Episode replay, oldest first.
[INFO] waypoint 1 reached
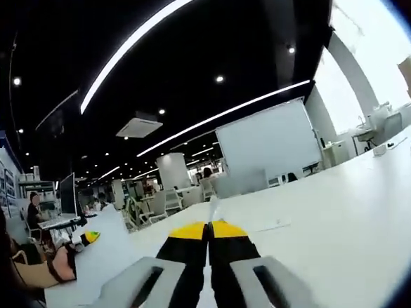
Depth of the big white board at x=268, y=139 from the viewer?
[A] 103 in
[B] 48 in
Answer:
B
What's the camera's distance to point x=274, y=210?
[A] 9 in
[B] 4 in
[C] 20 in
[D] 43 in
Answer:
C
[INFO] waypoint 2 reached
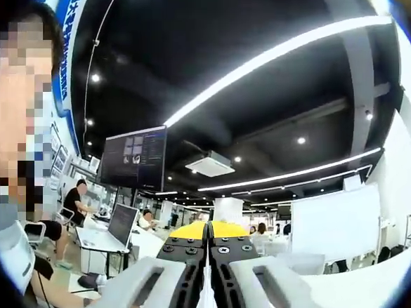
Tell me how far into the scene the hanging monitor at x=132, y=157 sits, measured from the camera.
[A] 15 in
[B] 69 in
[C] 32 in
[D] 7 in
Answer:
C
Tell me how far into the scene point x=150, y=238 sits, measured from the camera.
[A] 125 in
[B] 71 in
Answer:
B
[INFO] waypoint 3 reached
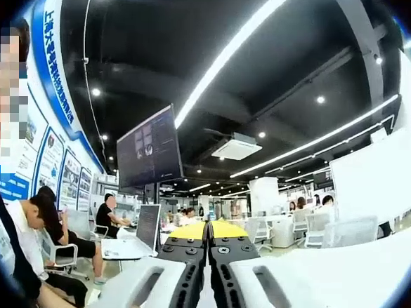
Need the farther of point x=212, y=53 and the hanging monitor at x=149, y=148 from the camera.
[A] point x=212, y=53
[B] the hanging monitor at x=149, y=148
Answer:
A
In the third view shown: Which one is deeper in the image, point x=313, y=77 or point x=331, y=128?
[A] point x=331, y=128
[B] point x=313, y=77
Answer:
A
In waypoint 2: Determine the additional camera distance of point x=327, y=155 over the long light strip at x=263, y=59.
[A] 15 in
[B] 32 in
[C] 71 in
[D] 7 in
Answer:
C
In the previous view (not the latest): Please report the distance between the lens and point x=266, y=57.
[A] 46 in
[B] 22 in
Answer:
A
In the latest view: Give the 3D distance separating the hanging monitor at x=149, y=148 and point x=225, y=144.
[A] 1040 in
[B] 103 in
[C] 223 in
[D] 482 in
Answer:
B
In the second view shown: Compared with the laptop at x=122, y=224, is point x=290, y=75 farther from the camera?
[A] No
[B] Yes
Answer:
B
